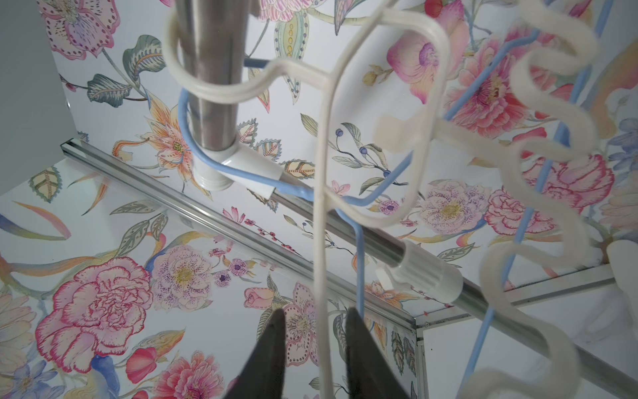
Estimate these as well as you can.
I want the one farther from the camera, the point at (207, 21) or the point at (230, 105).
point at (230, 105)

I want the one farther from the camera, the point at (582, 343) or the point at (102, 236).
point at (102, 236)

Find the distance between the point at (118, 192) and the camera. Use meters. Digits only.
0.500

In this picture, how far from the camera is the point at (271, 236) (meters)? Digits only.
0.564

